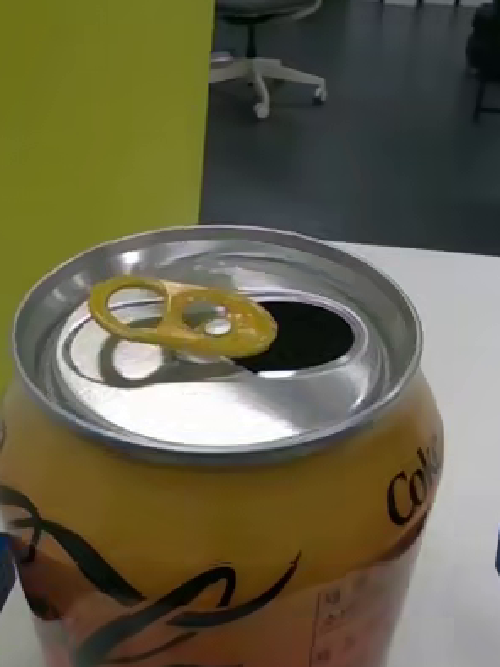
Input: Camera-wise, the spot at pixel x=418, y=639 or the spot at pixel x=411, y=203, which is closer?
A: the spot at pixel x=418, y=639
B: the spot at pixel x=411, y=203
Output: A: the spot at pixel x=418, y=639
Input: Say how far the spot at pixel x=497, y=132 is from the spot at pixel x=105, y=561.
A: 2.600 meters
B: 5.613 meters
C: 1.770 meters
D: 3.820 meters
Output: A: 2.600 meters
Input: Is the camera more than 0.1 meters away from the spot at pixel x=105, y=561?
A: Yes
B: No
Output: B: No
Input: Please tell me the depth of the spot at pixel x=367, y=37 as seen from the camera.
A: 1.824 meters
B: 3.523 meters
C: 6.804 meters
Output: B: 3.523 meters
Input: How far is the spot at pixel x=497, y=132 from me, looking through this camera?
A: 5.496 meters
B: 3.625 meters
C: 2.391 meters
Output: C: 2.391 meters
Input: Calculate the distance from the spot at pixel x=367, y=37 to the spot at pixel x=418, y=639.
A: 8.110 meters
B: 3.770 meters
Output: B: 3.770 meters
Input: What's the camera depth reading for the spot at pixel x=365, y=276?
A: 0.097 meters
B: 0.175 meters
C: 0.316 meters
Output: A: 0.097 meters
